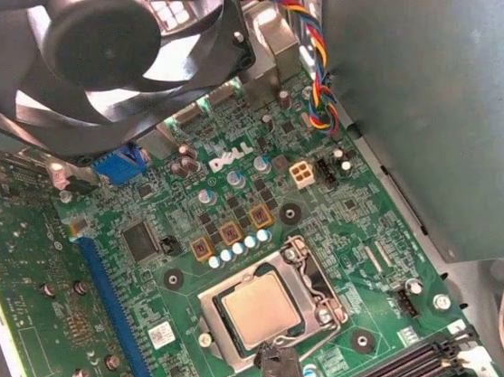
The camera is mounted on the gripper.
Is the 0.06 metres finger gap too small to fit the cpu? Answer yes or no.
no
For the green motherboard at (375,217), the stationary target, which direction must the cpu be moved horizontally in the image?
right
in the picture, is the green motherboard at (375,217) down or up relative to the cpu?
up
